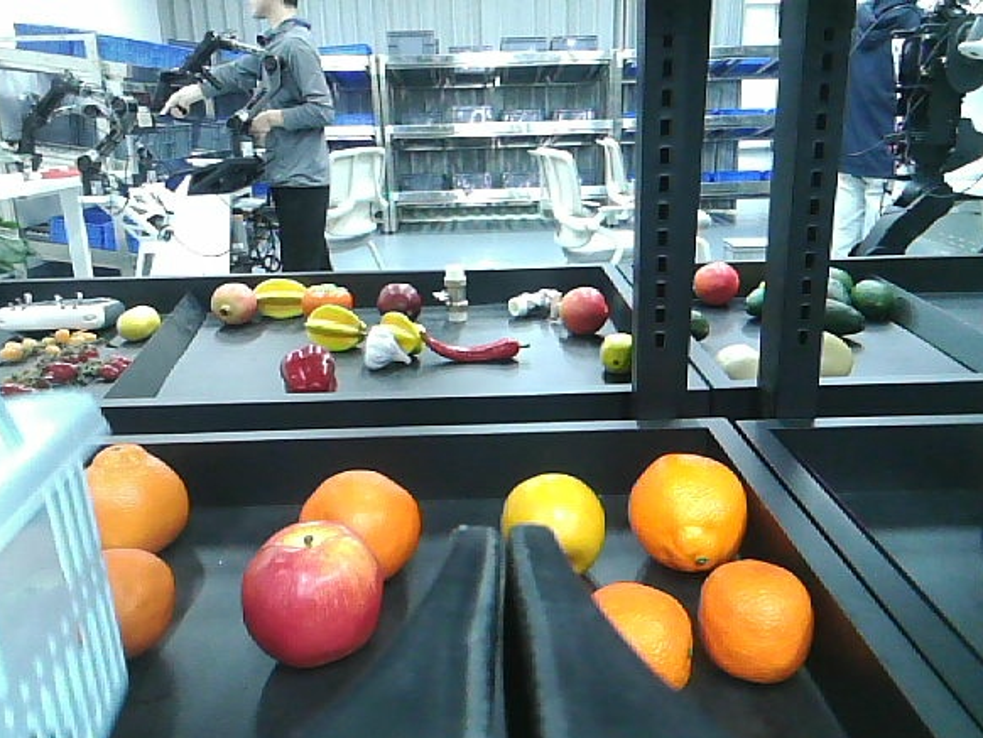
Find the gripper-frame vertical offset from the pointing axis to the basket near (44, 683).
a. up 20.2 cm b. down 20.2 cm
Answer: b
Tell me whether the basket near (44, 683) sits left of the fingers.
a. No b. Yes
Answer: b
